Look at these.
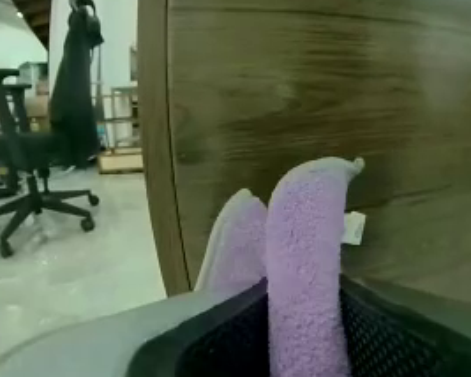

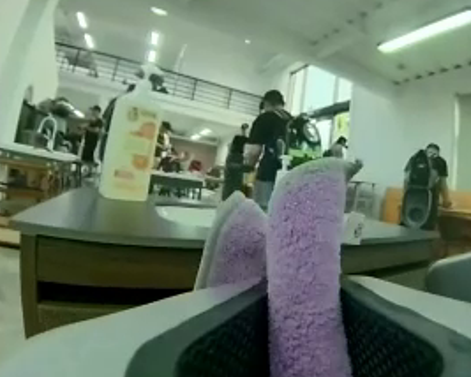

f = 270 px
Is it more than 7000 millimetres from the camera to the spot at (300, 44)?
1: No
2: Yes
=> 1
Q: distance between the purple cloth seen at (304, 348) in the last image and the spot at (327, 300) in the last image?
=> 19 millimetres.
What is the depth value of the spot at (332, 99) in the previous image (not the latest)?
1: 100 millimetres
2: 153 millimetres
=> 2
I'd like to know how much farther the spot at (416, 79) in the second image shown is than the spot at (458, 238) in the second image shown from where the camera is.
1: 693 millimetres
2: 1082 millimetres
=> 2
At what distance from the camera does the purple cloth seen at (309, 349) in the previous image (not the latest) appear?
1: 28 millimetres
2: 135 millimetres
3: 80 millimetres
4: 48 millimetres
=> 3
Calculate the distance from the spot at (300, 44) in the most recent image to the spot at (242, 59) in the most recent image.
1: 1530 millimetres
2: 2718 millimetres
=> 1
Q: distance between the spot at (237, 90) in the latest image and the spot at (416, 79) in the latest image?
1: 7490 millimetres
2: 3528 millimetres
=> 2
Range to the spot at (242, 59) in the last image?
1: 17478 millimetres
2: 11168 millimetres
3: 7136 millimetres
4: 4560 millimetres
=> 4
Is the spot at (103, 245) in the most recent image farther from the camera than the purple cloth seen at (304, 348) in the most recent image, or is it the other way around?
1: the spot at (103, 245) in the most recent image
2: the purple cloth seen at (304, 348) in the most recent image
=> 1
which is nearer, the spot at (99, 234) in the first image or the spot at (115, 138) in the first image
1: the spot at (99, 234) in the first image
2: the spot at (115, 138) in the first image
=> 1
